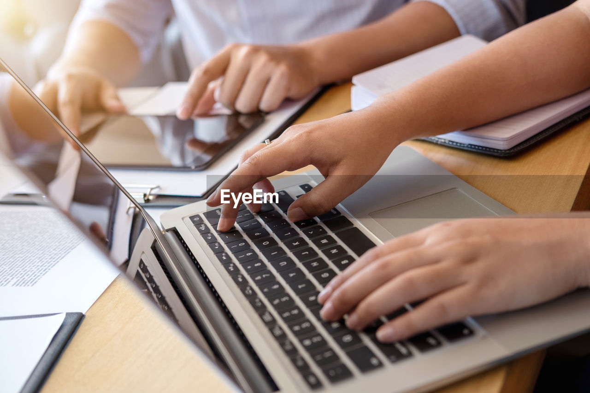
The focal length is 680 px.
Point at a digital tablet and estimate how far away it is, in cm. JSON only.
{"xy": [166, 141], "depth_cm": 84.3}
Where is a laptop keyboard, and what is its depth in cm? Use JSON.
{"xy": [300, 283], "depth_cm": 55.0}
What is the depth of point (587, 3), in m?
0.77
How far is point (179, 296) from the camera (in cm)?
55.8
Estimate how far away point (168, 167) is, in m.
0.77
